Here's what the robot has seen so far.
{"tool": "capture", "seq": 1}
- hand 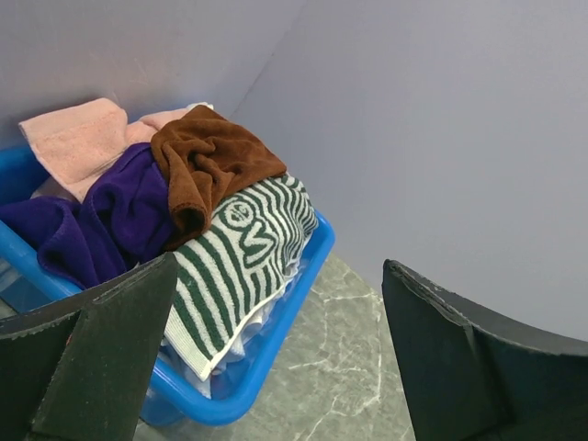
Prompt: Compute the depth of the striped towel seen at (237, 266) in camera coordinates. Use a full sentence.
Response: Relative to the camera, the striped towel seen at (237, 266) sits at a depth of 13.0 inches.

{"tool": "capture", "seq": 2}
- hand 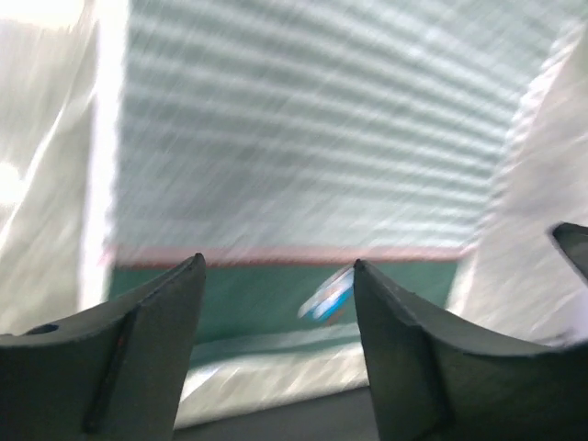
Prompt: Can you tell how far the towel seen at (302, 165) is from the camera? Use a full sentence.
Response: The towel seen at (302, 165) has a depth from the camera of 10.0 inches.

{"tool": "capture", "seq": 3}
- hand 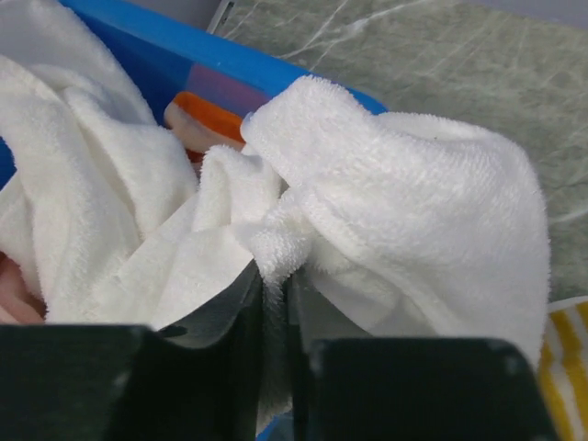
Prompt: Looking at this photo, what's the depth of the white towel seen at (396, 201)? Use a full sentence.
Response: The distance from the camera to the white towel seen at (396, 201) is 4.9 inches.

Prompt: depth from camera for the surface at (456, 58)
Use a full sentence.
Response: From where the picture was taken, the surface at (456, 58) is about 10.8 inches away.

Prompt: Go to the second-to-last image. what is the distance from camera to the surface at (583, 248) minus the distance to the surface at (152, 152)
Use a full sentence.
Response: The additional distance from the camera to the surface at (583, 248), beyond the surface at (152, 152), is 1.4 inches.

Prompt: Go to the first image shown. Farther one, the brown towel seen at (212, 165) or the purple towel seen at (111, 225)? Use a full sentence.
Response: Of the pair the brown towel seen at (212, 165) and the purple towel seen at (111, 225), the one farther out is the brown towel.

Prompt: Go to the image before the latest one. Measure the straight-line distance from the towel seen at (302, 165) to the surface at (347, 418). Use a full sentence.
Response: The Euclidean distance from the towel seen at (302, 165) to the surface at (347, 418) measures 11.6 inches.

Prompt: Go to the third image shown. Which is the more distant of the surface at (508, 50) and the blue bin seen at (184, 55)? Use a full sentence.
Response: Comparing the blue bin seen at (184, 55) and the surface at (508, 50), the more distant object is the surface at (508, 50).

